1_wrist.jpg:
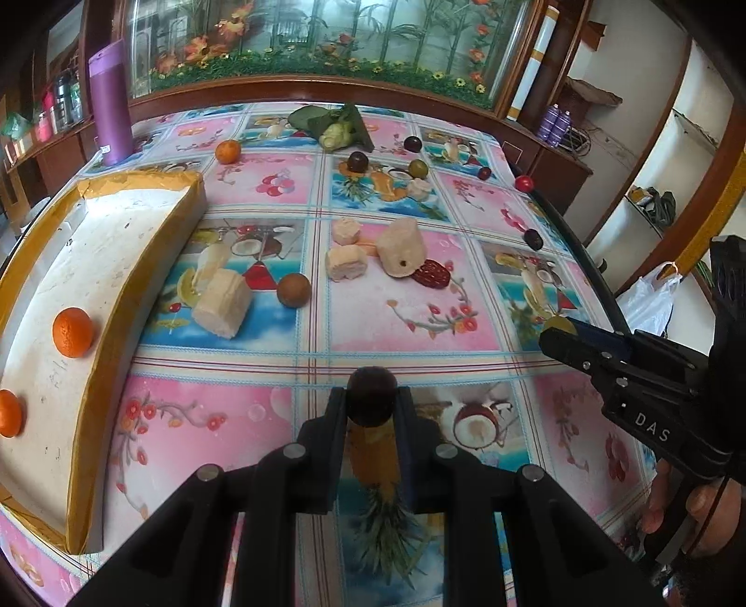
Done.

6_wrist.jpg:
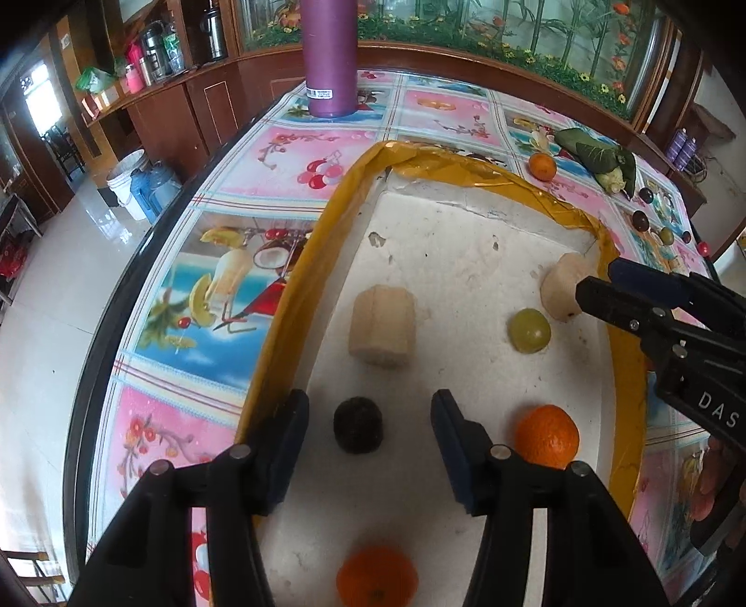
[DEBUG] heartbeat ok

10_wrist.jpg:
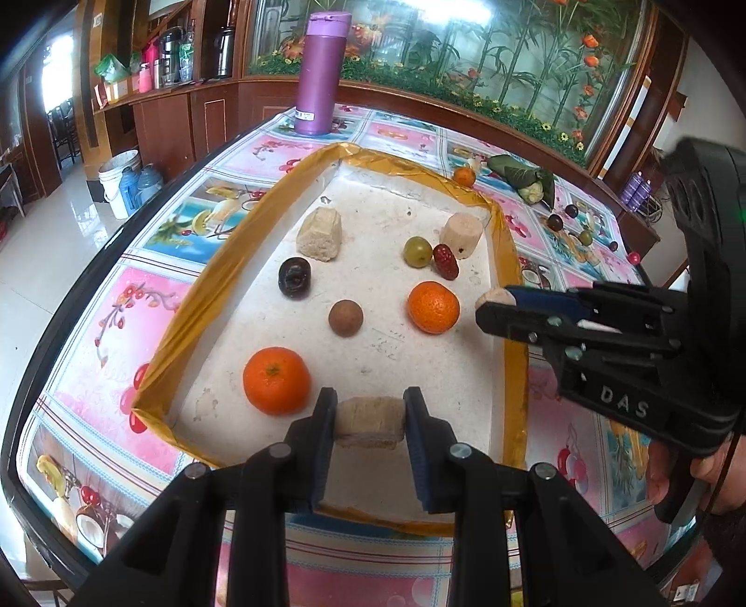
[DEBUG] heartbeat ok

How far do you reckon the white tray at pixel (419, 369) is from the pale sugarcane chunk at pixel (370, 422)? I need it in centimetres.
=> 8.5
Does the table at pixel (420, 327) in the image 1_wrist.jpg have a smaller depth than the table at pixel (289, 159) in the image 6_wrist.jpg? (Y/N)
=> Y
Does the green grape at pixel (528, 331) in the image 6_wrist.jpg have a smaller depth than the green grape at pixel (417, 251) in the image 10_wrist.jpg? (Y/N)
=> Y
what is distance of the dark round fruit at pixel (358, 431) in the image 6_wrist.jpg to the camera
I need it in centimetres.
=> 11.2
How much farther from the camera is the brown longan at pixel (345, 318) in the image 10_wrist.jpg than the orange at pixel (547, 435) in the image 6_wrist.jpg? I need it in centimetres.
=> 6.4
